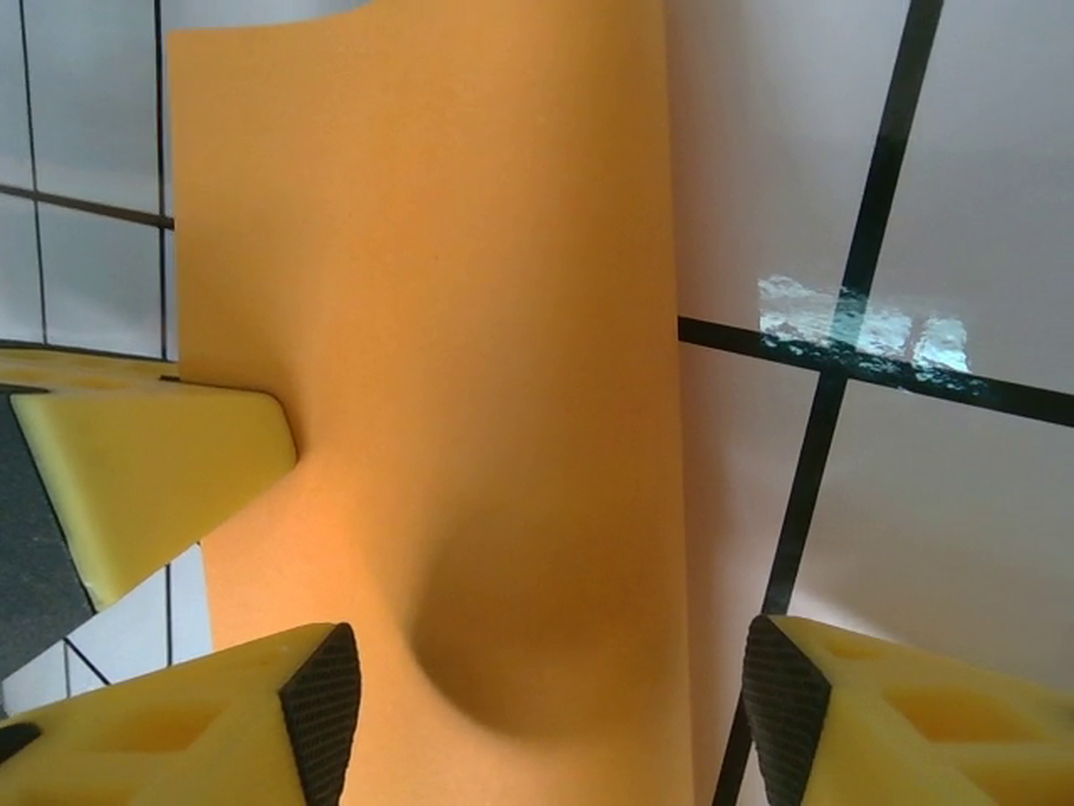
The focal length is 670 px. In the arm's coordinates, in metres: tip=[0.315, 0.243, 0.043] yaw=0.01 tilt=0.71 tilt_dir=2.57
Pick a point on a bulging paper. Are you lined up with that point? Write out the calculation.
Bulging paper: pixel (440, 336)
Where the gripper would land, going straight down: (598, 622)
Error right in the picture ~ -0.026 m
Error up in the picture ~ 0.045 m
Picture right, in the arm's axes = (cos(yaw), sin(yaw)) = (cos(0.01), sin(0.01)) = (1.000, 0.010)
Picture up, in the arm's axes = (-sin(yaw), cos(yaw)) = (-0.010, 1.000)
Move = error right * picture right + error up * picture up = -0.026 * (1.000, 0.010) + 0.045 * (-0.010, 1.000) = (-0.026, 0.045) m
New position = tip + move = (0.315, 0.243) + (-0.026, 0.045) = (0.289, 0.288) m
Length of the move = sqrt((-0.026)**2 + 0.045**2) = 0.052 m
Lined up (within 0.02 m)? 0.052 >= 0.02, so no
